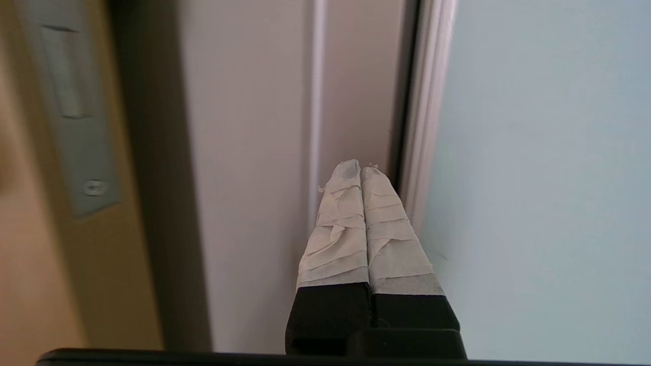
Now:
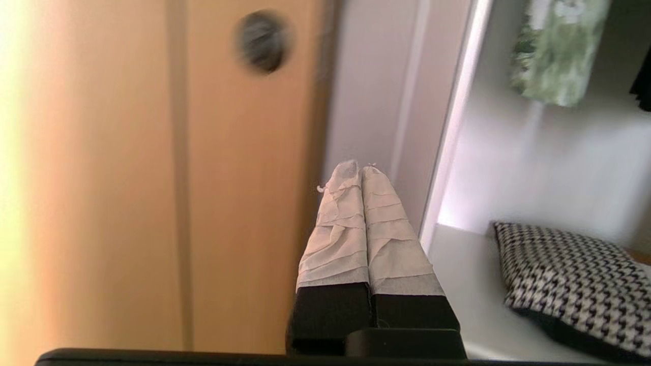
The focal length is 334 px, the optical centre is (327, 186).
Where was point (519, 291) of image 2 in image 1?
out of view
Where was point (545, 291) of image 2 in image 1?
out of view
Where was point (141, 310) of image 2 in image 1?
out of view
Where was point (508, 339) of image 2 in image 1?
out of view
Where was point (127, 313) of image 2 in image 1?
out of view
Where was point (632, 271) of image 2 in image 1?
out of view
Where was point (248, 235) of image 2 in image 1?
out of view
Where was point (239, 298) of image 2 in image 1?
out of view
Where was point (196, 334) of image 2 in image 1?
out of view
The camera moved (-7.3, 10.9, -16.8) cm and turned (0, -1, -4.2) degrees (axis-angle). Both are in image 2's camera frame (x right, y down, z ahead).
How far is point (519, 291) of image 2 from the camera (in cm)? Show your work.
Match in image 1: out of view, so can't triangulate
Depth ≈ 53.5 cm
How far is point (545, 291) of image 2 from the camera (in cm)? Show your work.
Match in image 1: out of view, so can't triangulate
Depth ≈ 53.5 cm
